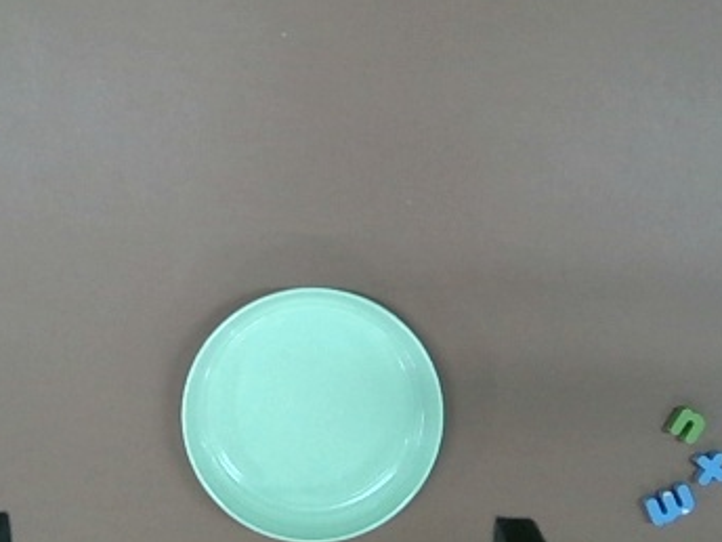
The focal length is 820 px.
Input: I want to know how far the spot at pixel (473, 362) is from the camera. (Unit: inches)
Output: 26 in.
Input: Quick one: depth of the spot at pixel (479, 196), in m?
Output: 0.64 m.
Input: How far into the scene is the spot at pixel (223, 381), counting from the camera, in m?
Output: 0.63 m.
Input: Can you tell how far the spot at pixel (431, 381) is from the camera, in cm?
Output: 63 cm.
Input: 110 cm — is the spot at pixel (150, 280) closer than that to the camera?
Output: Yes.
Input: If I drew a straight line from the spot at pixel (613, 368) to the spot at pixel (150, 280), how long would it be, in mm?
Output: 375 mm.
